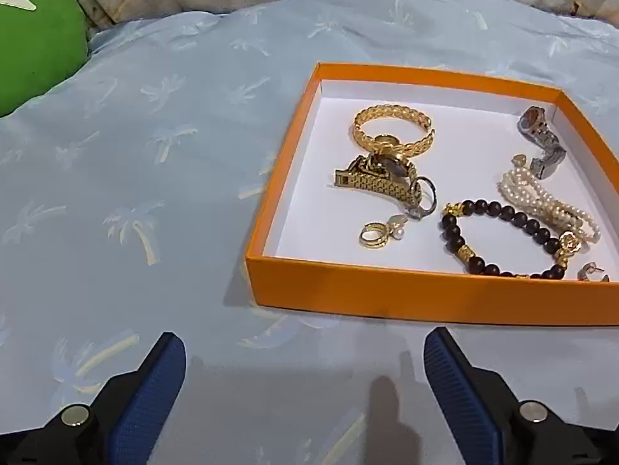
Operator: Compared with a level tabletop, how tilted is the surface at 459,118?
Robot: 4 deg
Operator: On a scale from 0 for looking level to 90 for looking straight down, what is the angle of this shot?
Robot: 45 deg
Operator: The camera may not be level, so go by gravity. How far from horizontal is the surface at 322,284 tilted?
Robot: 88 deg
